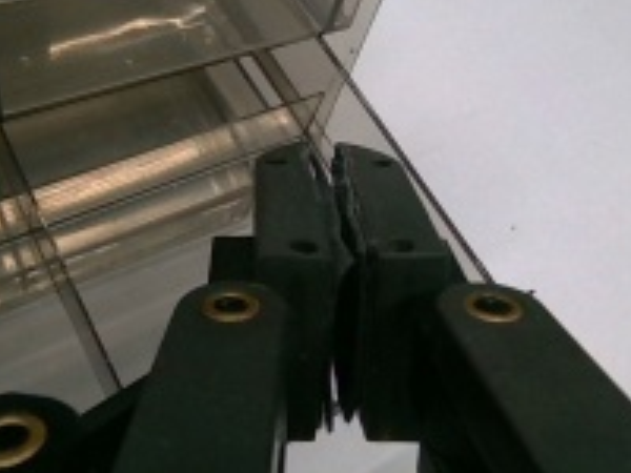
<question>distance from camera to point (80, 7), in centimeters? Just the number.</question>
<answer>10.6</answer>
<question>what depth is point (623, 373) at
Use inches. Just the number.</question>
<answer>8.3</answer>
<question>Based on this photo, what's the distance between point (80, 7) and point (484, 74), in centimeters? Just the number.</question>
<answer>19.0</answer>
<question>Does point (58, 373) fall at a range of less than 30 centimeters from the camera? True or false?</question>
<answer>true</answer>
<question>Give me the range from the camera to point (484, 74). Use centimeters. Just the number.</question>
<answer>26.4</answer>
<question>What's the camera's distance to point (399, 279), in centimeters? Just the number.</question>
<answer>8.3</answer>
